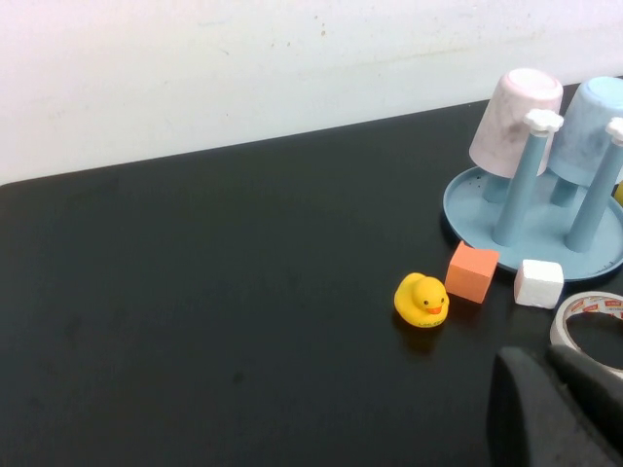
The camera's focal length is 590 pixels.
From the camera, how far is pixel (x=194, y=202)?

~648mm

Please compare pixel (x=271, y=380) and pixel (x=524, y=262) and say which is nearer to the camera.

Pixel (x=271, y=380)

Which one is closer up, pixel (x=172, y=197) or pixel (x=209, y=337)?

Pixel (x=209, y=337)

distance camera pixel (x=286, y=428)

~437mm

